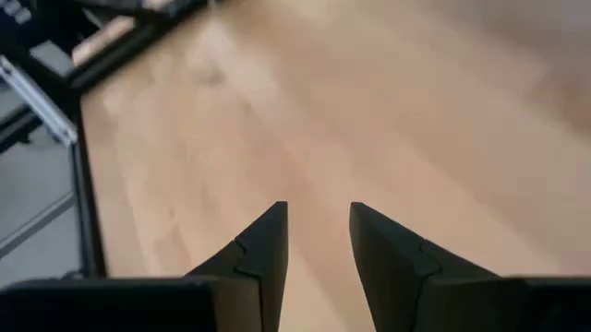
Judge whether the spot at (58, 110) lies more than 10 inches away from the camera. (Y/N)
Y
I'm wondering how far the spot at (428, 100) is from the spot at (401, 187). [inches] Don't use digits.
four inches
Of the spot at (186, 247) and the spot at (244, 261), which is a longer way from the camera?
the spot at (186, 247)
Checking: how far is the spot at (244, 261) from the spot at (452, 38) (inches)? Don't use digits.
fourteen inches
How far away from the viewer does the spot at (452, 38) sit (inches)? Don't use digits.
thirteen inches
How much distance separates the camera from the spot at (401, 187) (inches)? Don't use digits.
ten inches
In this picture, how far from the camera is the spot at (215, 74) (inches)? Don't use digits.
seventeen inches
